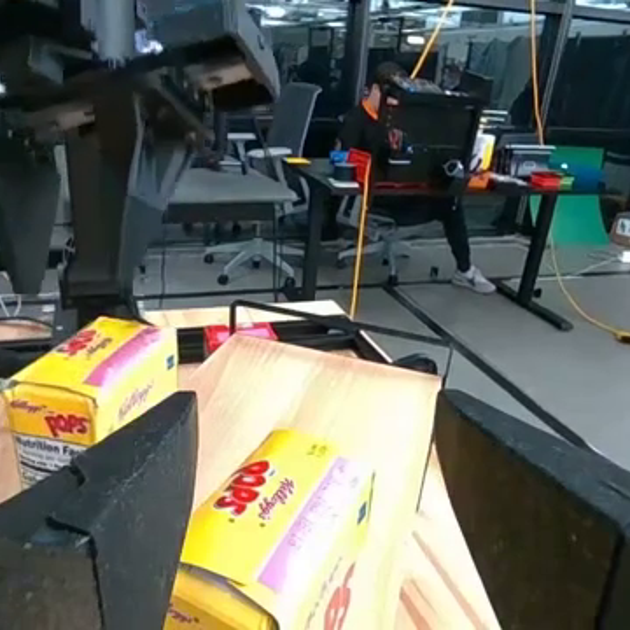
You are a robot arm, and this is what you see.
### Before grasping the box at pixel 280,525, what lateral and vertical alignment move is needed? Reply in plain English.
Adjust 0.01m left and 0.05m down.

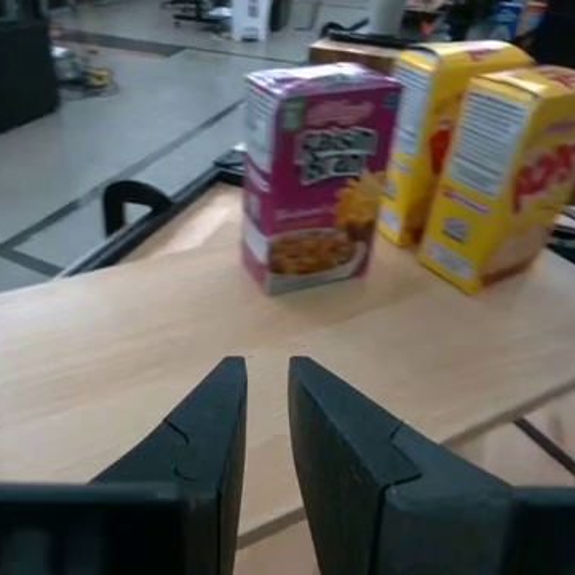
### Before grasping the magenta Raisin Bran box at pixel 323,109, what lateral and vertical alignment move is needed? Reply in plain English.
Adjust 0.04m right and 0.05m up.

